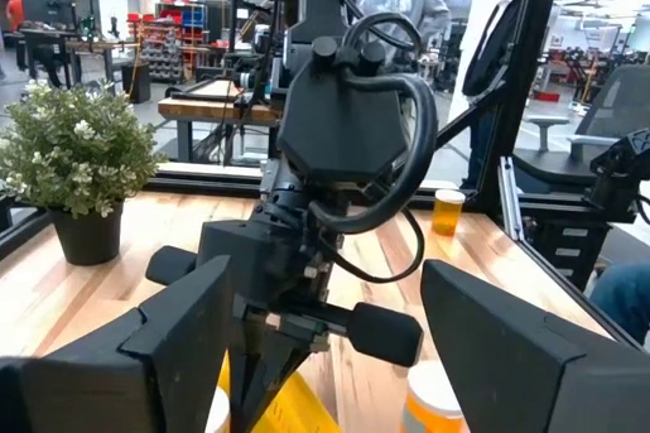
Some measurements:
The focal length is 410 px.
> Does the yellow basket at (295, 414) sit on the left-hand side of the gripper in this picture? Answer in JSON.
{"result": true}
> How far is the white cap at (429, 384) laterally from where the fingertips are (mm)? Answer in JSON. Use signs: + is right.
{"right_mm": 81}
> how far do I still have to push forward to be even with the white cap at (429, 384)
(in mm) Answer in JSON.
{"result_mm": 125}
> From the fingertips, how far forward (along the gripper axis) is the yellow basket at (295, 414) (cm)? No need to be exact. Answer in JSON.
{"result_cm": 12}
